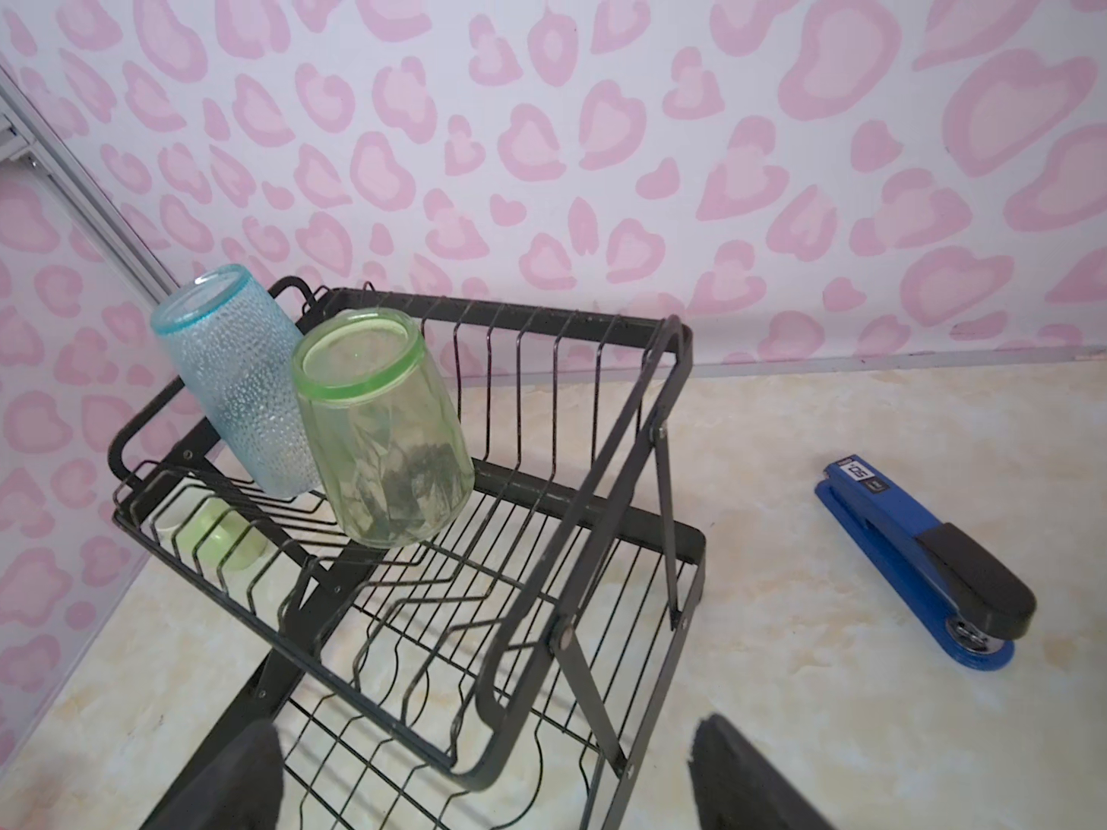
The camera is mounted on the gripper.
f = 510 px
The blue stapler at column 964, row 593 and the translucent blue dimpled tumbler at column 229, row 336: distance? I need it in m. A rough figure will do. 0.45
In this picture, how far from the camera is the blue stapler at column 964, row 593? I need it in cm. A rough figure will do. 31
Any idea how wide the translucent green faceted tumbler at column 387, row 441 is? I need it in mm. 69
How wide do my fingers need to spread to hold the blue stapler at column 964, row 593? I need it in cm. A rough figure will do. 6
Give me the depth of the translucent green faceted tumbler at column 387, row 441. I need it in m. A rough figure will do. 0.23
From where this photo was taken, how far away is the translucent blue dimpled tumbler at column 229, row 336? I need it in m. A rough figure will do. 0.27
